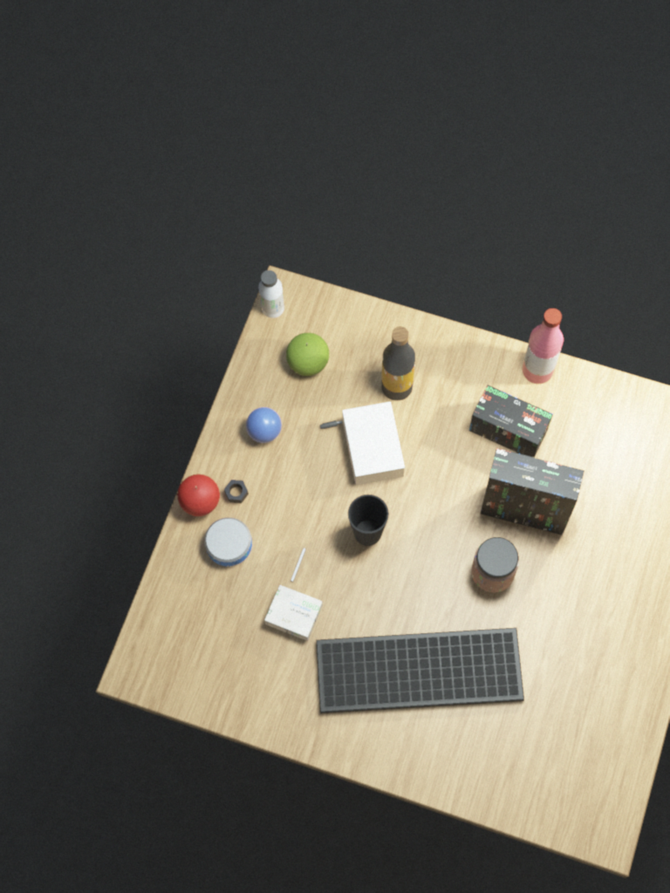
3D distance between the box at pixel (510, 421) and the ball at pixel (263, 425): 0.5 m.
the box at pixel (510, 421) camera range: 2.6 m.
